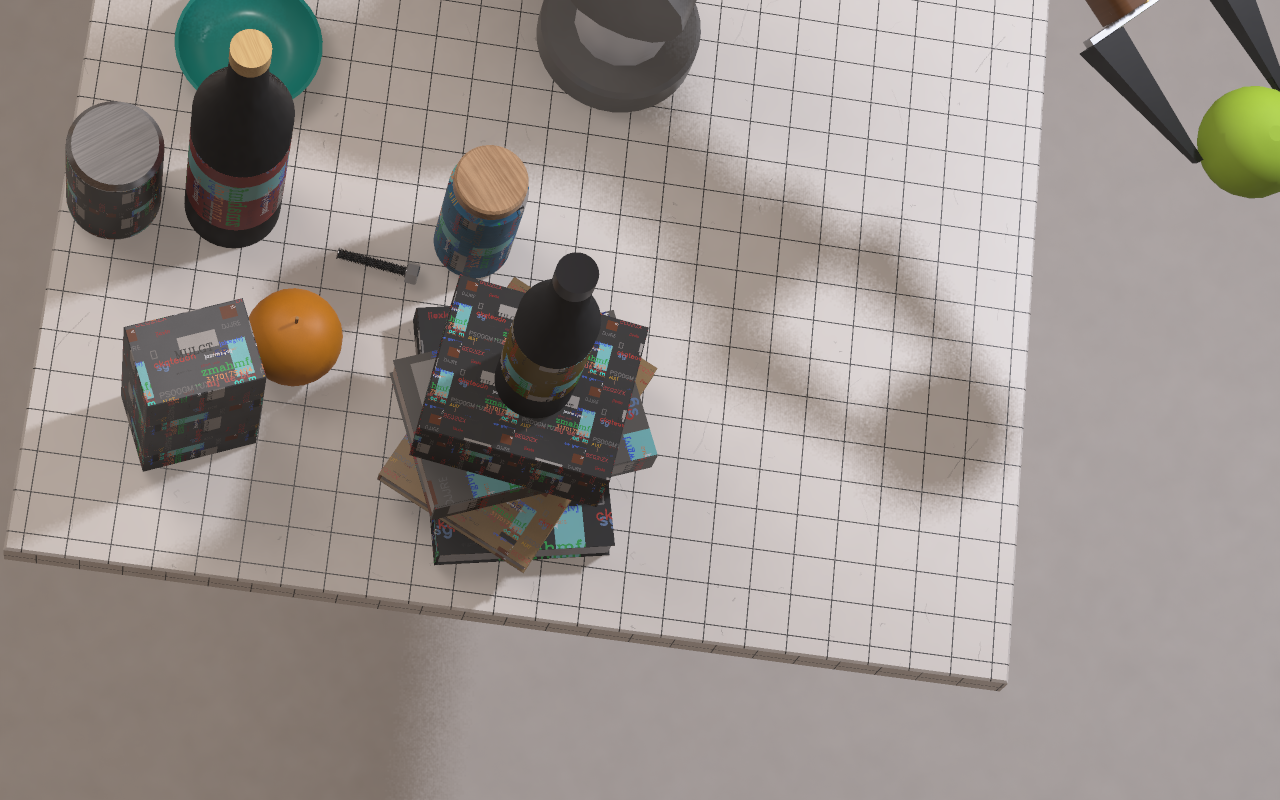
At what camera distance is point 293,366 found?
8.503 ft

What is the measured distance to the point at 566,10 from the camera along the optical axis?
108.03 inches

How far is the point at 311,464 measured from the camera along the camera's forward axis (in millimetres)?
2628

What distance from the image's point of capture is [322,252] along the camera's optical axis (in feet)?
8.806

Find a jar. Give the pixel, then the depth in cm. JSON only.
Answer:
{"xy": [481, 211], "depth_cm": 256.5}

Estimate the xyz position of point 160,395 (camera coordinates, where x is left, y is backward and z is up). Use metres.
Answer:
(0.347, -2.458, 0.003)

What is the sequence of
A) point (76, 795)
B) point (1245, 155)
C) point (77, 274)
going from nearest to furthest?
point (1245, 155) < point (77, 274) < point (76, 795)

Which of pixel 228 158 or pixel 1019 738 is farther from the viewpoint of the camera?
pixel 1019 738

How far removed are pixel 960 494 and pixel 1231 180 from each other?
1.208ft

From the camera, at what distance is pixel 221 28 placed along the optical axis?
8.942ft

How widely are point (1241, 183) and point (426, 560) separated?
2.234ft

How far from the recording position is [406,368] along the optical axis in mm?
2586

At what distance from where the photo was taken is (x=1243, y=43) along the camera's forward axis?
2521 mm

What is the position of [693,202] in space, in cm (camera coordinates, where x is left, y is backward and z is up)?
(-4.3, -274.7, 16.0)

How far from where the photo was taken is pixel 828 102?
9.166 ft

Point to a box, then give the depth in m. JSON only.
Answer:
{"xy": [192, 384], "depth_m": 2.465}

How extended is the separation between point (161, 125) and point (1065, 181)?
1375 mm

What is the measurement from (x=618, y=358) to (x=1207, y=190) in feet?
4.692

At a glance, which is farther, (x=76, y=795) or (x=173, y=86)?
(x=76, y=795)
